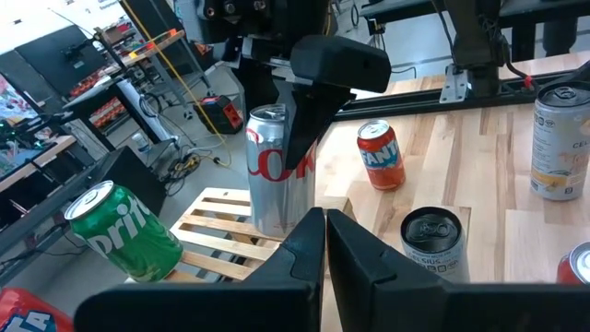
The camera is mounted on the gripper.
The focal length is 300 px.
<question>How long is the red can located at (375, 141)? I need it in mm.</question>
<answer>127 millimetres</answer>
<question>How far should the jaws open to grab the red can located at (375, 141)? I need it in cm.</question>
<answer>6.2 centimetres</answer>
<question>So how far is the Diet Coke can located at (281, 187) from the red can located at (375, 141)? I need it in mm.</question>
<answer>278 millimetres</answer>
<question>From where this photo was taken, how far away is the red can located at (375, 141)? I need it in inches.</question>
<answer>19.3 inches</answer>
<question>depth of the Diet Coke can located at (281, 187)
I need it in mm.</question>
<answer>260 millimetres</answer>
